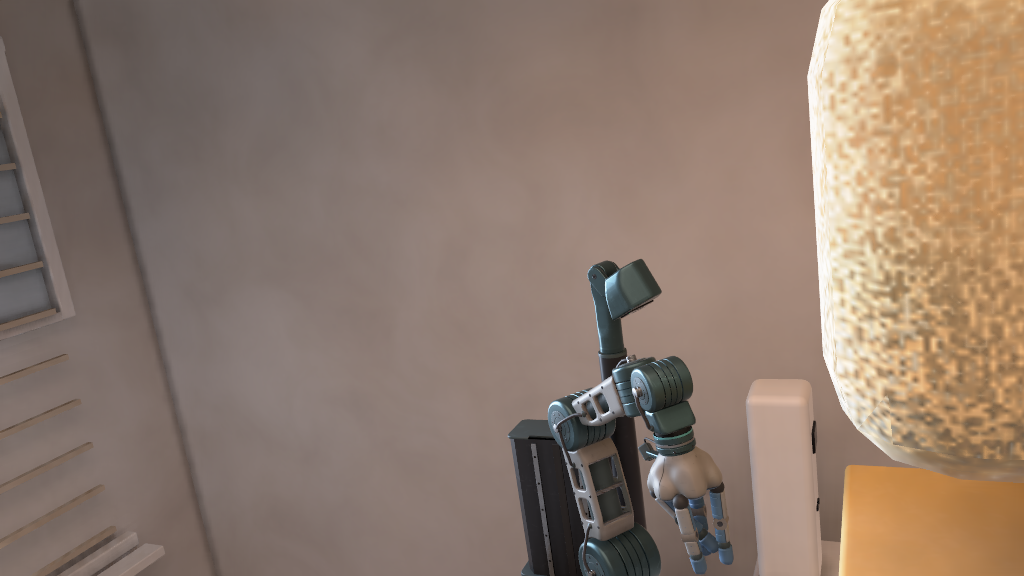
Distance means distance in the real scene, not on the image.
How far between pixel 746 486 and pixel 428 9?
1.597 meters

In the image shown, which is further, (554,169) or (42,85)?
(42,85)

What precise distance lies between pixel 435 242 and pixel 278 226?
1.943 ft

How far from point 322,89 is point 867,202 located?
82.21 inches

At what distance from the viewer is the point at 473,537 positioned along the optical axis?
2624 mm

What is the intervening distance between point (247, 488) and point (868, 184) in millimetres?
2867

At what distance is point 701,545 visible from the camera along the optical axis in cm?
121.4

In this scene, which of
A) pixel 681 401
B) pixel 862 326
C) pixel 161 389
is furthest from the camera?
pixel 161 389

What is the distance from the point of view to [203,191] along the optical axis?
8.883 feet

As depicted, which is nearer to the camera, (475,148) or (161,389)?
(475,148)

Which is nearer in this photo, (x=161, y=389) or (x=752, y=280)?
(x=752, y=280)

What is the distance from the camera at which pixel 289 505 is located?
2.936 meters

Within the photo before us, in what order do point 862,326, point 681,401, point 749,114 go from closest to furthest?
1. point 862,326
2. point 681,401
3. point 749,114

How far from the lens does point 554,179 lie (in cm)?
218.3

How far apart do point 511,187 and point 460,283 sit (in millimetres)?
347

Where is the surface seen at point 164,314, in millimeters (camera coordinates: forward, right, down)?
(2940, -1296, 99)

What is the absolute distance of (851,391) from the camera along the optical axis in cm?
63.7

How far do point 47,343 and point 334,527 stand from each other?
1154 millimetres

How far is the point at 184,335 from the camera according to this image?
9.601 ft

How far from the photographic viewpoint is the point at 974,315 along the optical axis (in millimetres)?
547

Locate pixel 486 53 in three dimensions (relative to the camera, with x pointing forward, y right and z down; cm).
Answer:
(216.7, -7.0, -64.5)

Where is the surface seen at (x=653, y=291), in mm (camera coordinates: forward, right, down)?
(1328, 238, 6)

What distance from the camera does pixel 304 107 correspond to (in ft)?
8.047
